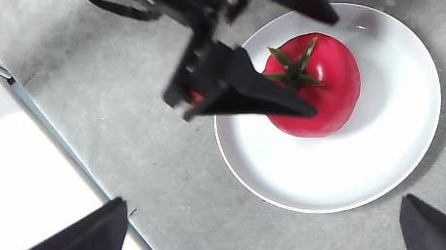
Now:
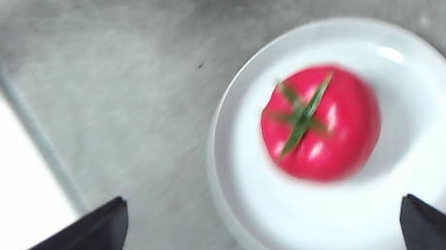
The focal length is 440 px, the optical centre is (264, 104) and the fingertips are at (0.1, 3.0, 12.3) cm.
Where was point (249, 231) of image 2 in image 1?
[254, 190]
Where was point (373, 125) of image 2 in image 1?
[354, 80]
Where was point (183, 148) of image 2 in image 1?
[189, 129]
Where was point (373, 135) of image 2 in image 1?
[354, 90]
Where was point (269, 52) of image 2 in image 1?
[260, 36]
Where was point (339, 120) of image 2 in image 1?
[326, 71]
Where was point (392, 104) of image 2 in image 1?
[368, 71]
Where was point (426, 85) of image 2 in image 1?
[395, 52]
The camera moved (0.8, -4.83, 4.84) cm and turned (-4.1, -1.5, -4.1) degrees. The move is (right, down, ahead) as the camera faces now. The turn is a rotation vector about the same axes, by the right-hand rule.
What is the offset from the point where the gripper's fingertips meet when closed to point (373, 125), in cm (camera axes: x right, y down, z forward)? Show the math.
Same point in image 1: (354, 80)
Lens distortion: small
Without the rotation = (354, 80) rotated by (4.1, 1.5, 4.1) degrees = (369, 55)
Parallax in y = 55 - 125 = -70 px
Pixels from centre = 55 - 104 = -49 px
Depth = (focal length * move down - pixels from centre * move ahead) / parallax = (440 * (-4.83) - (-49) * 4.84) / (-70) = (-2125.2 - (-237.16)) / (-70) = -1888.04 / (-70) = 27.0 cm
Right of the camera = (x - centre x) * depth / focal length = (373 - 264) * 27.0 / 440 = 6.7 cm
Down from the camera = (y - centre y) * depth / focal length = (125 - 104) * 27.0 / 440 = 1.3 cm
Offset = (right, down, depth) - fingertips = (6.7, 1.3, 27.0) - (0.1, 3.0, 12.3) = (6.6, -1.7, 14.7) cm
Would closing now pinch that exact spot? no
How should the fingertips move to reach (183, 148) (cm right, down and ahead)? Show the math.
Same point in image 1: (189, 129)
Lens distortion: small
Without the rotation = (189, 129) rotated by (4.1, 1.5, 4.1) degrees = (200, 92)
Parallax in y = 92 - 148 = -56 px
Pixels from centre = 92 - 104 = -12 px
Depth = (focal length * move down - pixels from centre * move ahead) / parallax = (440 * (-4.83) - (-12) * 4.84) / (-56) = (-2125.2 - (-58.08)) / (-56) = -2067.12 / (-56) = 36.9 cm
Right of the camera = (x - centre x) * depth / focal length = (183 - 264) * 36.9 / 440 = -6.8 cm
Down from the camera = (y - centre y) * depth / focal length = (148 - 104) * 36.9 / 440 = 3.7 cm
Offset = (right, down, depth) - fingertips = (-6.8, 3.7, 36.9) - (0.1, 3.0, 12.3) = (-6.9, 0.7, 24.6) cm
Would closing now pinch that exact spot? no
